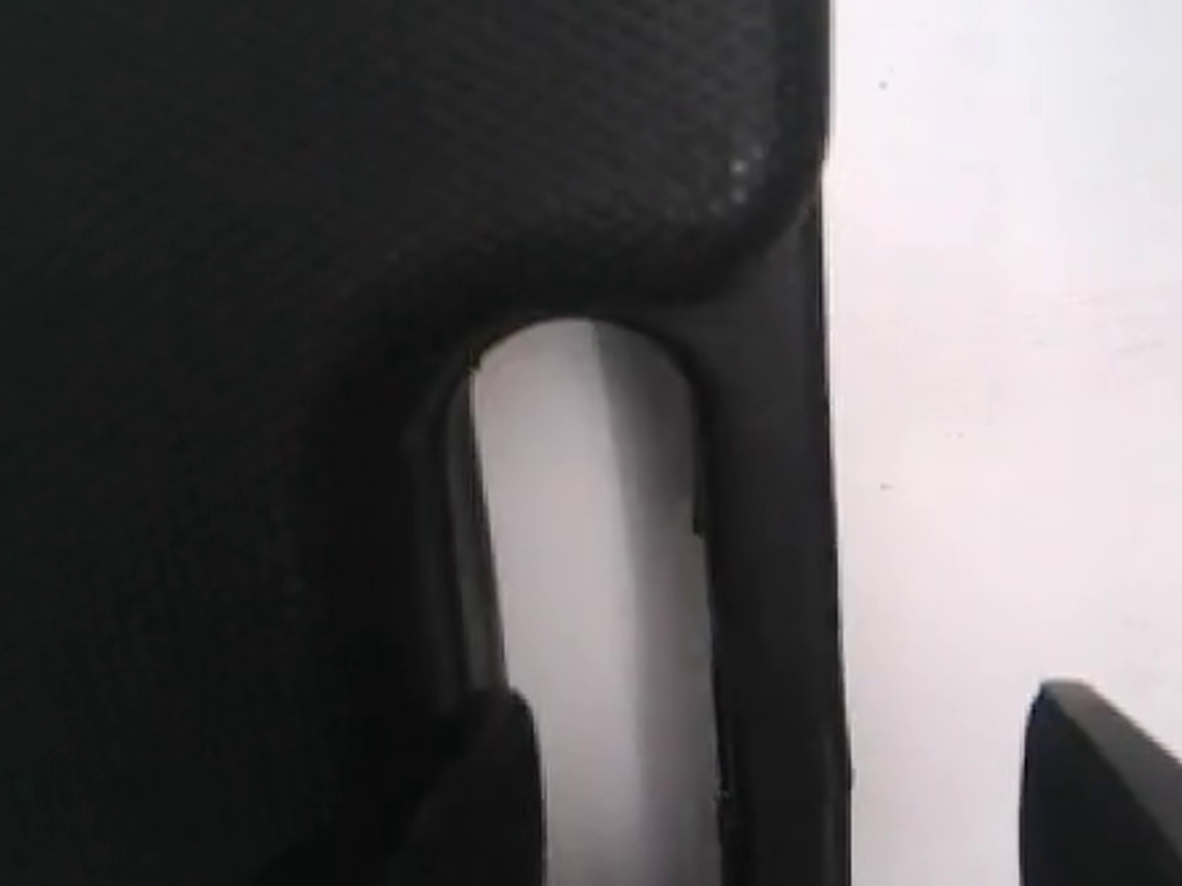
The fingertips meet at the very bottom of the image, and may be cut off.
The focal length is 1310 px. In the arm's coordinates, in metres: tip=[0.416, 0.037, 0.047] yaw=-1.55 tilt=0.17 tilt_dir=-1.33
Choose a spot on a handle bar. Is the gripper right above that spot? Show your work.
Handle bar: pixel (772, 438)
Going straight down, the gripper lands at: (735, 726)
Gap right in the image ~ 0.003 m
Gap up in the image ~ 0.034 m
Image right, in the arm's axes = (cos(yaw), sin(yaw)) = (cos(-1.55), sin(-1.55)) = (0.021, -1.000)
Image up, in the arm's axes = (-sin(yaw), cos(yaw)) = (1.000, 0.021)
Move = gap right * image right + gap up * image up = 0.003 * (0.021, -1.000) + 0.034 * (1.000, 0.021) = (0.034, -0.002) m
New position = tip + move = (0.416, 0.037) + (0.034, -0.002) = (0.450, 0.035) m
Distance to move = sqrt(0.034**2 + (-0.002)**2) = 0.034 m
Lined up (within 0.02 m)? 0.034 >= 0.02, so no
